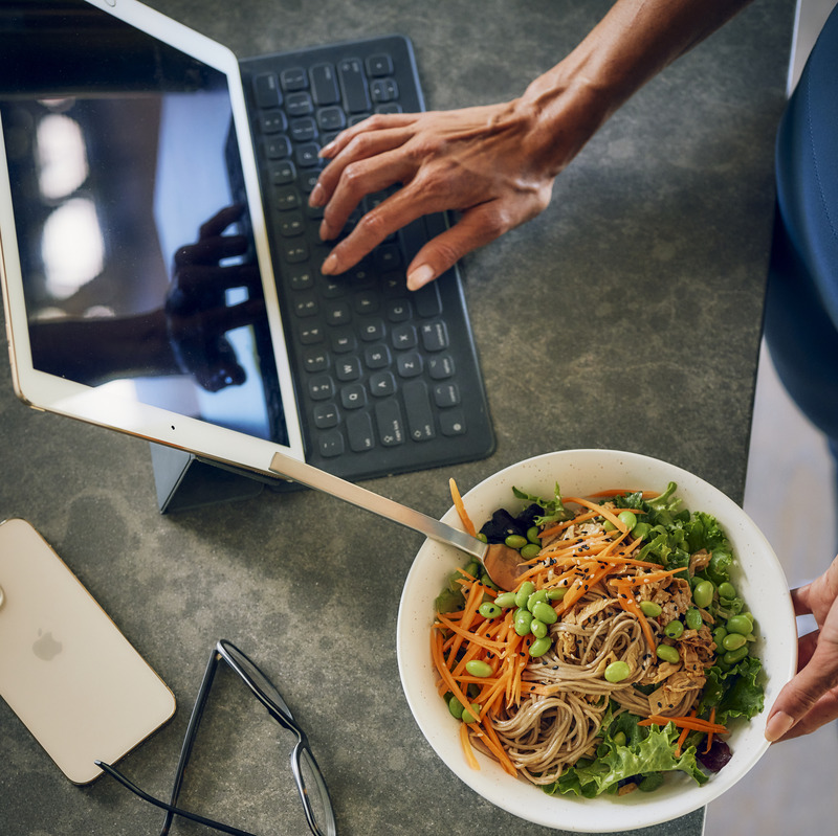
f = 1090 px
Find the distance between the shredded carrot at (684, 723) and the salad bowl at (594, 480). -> 5.2 inches
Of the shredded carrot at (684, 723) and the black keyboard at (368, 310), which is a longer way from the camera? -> The black keyboard
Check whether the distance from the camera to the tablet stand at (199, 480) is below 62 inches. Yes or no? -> Yes
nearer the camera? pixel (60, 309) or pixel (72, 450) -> Pixel (60, 309)
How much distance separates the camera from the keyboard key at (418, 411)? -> 24.9 inches
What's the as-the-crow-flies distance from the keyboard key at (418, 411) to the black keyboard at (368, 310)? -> 2.7 inches
